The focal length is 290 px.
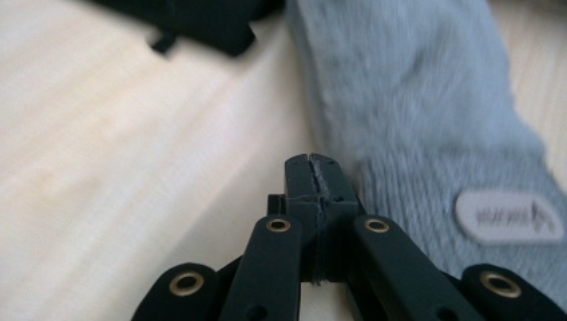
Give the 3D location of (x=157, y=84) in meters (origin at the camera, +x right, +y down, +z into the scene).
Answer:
(-0.072, -0.043, 0.166)

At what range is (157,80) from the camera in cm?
16.7

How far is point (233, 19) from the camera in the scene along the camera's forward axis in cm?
17.0

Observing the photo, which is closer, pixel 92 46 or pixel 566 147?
pixel 92 46

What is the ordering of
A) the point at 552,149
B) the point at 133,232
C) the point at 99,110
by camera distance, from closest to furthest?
the point at 133,232, the point at 99,110, the point at 552,149

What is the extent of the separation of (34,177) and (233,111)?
0.102 metres

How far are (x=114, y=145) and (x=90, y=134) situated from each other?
1.4 cm

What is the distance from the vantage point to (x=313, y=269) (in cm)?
8.2

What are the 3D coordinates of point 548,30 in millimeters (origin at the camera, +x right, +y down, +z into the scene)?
(235, -114, 254)

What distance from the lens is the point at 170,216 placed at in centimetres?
14.0

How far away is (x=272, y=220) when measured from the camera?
0.074 meters

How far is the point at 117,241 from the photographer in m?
0.131

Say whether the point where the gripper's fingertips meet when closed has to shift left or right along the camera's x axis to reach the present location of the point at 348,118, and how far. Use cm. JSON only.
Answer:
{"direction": "right", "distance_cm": 2.1}

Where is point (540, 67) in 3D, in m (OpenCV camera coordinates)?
(0.209, -0.075, 0.232)

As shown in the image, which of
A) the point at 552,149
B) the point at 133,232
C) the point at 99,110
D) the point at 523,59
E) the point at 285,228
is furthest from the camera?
the point at 523,59

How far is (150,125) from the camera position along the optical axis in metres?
0.156

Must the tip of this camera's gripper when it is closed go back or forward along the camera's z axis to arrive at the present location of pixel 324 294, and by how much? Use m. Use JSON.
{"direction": "forward", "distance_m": 0.021}

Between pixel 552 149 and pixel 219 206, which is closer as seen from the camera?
pixel 219 206

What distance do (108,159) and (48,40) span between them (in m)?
0.086

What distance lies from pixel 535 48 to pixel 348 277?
28.2 cm

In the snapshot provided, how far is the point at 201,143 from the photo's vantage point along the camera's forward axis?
0.157 m

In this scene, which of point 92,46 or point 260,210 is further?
point 92,46

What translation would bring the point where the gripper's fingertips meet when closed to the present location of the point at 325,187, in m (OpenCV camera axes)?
(0.002, 0.002, -0.027)

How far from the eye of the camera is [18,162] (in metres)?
0.137

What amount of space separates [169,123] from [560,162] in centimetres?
25.5

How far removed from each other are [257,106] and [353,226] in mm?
116

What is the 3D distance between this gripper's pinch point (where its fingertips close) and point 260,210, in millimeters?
46
